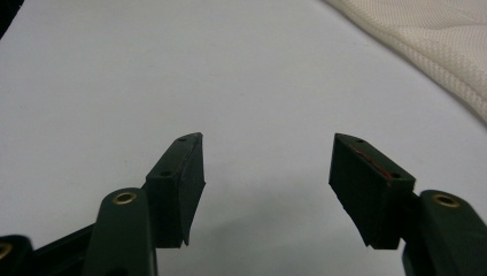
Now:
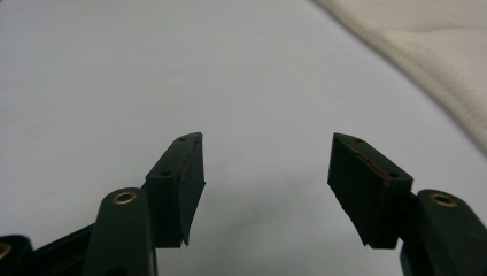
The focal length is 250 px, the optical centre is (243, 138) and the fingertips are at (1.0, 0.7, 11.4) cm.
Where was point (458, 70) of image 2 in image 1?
[477, 65]
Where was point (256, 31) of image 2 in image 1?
[266, 31]
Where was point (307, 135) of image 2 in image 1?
[316, 133]
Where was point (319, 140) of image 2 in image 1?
[324, 140]
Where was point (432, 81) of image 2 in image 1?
[449, 75]
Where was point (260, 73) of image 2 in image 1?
[268, 72]
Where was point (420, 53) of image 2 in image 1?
[436, 49]
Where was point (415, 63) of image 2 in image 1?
[430, 59]
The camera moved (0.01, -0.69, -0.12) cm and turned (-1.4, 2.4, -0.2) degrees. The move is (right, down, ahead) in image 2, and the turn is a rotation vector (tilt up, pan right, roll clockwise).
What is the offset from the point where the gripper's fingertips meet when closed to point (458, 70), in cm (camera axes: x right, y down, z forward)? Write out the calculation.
Match in image 1: (477, 65)
Lens distortion: small
With the camera's turn undone = (477, 65) rotated by (1.4, -2.4, 0.2) degrees = (460, 62)
Parallax in y = 62 - 70 = -8 px, too small to triangulate
Estimated depth ≈ 22.9 cm
Right of the camera ≈ 19.9 cm
Down from the camera ≈ -6.3 cm
From the fingertips = (right, down, depth) - fingertips = (19.9, -6.3, 22.9) - (1.0, 0.7, 11.4) = (18.9, -7.0, 11.5) cm
Is that point where the fingertips would close? no
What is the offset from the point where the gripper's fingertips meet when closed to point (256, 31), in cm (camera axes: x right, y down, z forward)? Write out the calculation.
Match in image 1: (266, 31)
Lens distortion: small
With the camera's turn undone = (266, 31) rotated by (1.4, -2.4, 0.2) degrees = (256, 24)
Parallax in y = 24 - 31 = -7 px, too small to triangulate
Estimated depth ≈ 26.8 cm
Right of the camera = (x - centre x) · depth / focal length = (256 - 243) · 26.8 / 250 = 1.4 cm
Down from the camera = (y - centre y) · depth / focal length = (31 - 138) · 26.8 / 250 = -11.5 cm
From the fingertips = (right, down, depth) - fingertips = (1.4, -11.5, 26.8) - (1.0, 0.7, 11.4) = (0.4, -12.2, 15.4) cm
Is that point where the fingertips would close? no
